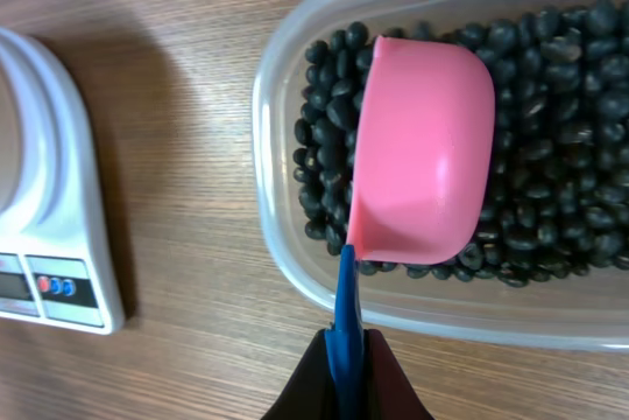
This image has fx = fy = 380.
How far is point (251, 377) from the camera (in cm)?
25.8
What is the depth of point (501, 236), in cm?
13.6
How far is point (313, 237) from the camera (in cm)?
15.1
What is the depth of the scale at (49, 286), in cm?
28.5
